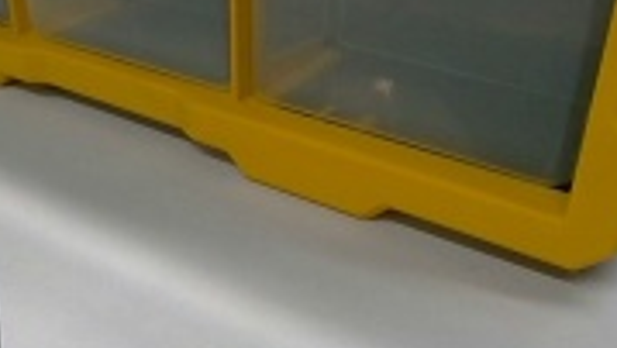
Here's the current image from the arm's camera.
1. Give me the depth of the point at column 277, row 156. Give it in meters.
0.254 m
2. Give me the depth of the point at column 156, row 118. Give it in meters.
0.286 m
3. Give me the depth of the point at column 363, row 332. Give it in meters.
0.200 m
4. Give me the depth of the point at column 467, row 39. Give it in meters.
0.215 m
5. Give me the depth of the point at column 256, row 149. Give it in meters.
0.258 m
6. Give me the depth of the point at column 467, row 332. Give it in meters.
0.201 m
